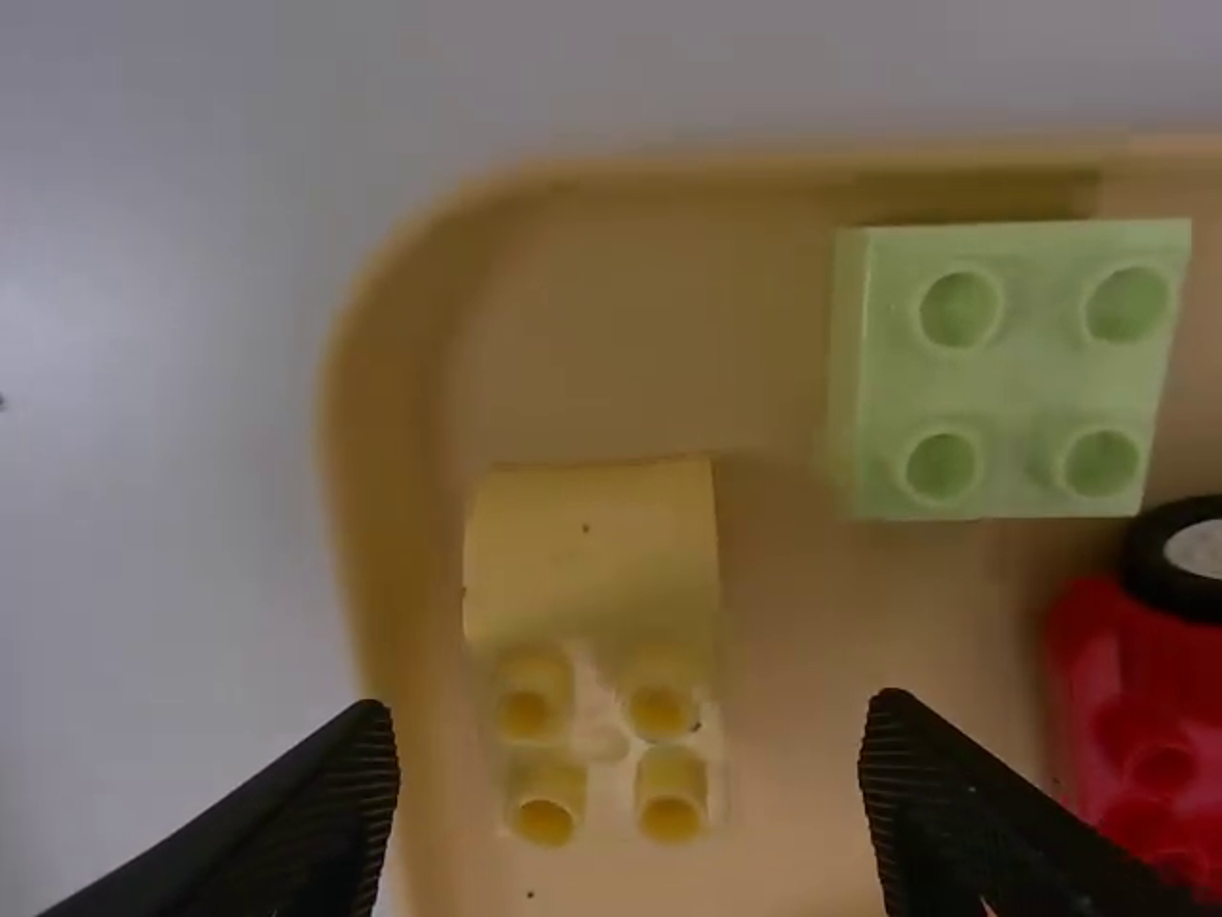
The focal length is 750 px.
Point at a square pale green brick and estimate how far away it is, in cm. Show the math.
Pixel: (1018, 373)
Endpoints: (1007, 222), (1014, 518)
Span in pixels = √((1014 - 1007)² + (518 - 222)²) = 296 px
True span ≈ 3.2 cm
Distance = focal length · true span / span in pixels = 750 · 3.2 / 296 = 8.1 cm
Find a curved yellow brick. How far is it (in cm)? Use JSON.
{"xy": [590, 553], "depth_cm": 9.1}
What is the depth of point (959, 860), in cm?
6.9
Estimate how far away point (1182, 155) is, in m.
0.083
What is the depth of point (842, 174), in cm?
8.8
